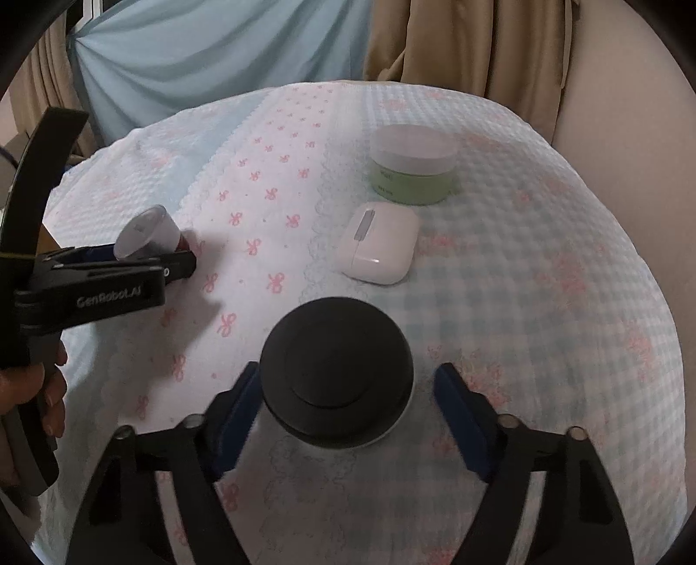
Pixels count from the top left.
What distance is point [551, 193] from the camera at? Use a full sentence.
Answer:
From where the picture was taken, point [551, 193] is about 0.193 m away.
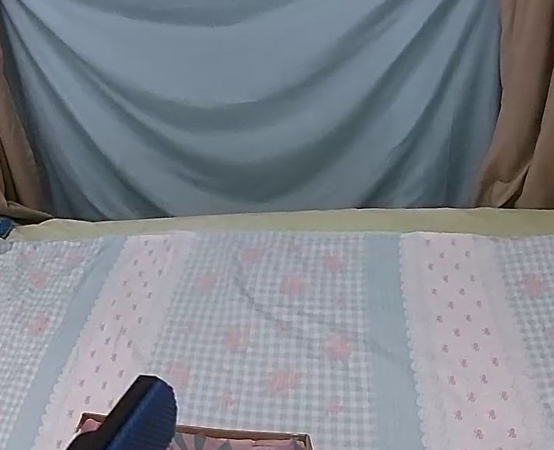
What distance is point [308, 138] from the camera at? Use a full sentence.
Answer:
From where the picture was taken, point [308, 138] is about 1.100 m away.
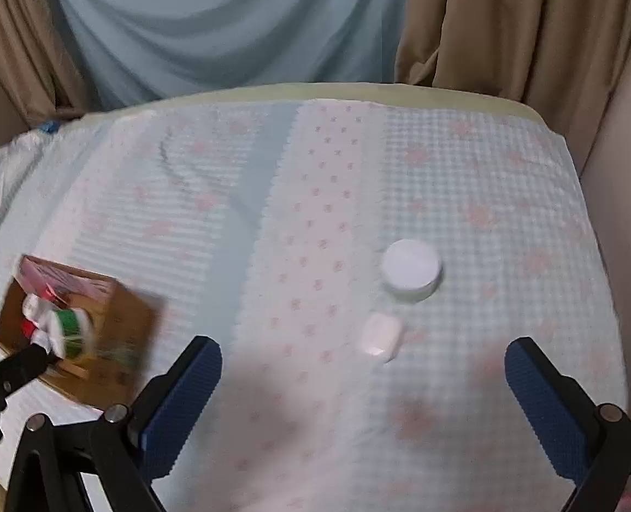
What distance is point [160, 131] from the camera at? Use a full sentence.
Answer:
From where the picture was taken, point [160, 131] is about 0.657 m away.
